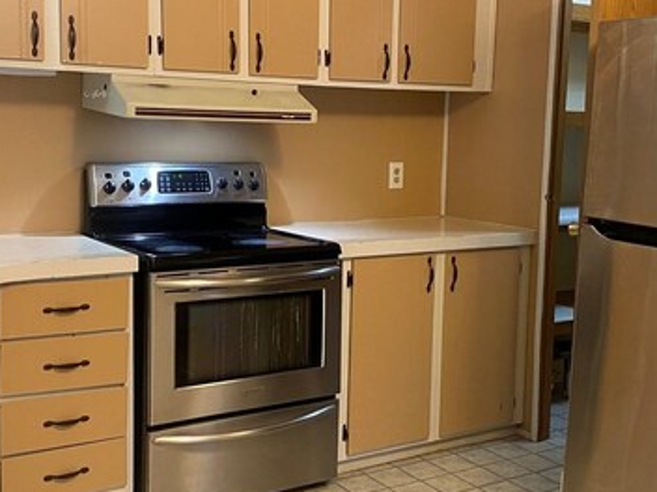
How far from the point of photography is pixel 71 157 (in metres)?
3.31

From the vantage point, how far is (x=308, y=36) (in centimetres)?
346

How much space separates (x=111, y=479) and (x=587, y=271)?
5.35ft

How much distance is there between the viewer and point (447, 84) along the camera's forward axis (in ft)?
12.7

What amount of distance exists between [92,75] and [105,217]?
51cm

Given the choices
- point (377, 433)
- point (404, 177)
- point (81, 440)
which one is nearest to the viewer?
point (81, 440)

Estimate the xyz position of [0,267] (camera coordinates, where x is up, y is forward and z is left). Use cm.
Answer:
(-6, 263, 95)

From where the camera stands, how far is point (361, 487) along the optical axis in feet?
11.2

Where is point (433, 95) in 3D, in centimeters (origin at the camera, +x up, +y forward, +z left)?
(70, 422, -49)

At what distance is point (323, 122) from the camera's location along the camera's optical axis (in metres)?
3.91

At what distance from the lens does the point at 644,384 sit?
93.0 inches

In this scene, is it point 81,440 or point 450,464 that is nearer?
point 81,440

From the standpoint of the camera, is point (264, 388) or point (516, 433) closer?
point (264, 388)

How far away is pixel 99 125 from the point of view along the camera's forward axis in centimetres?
335

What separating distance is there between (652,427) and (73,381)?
1700 mm

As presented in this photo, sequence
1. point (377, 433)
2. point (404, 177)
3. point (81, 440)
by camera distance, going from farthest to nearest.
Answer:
point (404, 177) > point (377, 433) > point (81, 440)

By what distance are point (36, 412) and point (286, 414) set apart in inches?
34.3

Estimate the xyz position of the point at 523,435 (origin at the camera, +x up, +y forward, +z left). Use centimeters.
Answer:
(-83, 401, -86)

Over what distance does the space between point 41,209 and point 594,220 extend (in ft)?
6.33

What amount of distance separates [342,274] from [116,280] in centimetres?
86

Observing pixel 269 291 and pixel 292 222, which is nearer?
pixel 269 291

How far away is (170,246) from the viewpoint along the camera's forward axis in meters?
3.06

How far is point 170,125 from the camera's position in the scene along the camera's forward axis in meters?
3.49
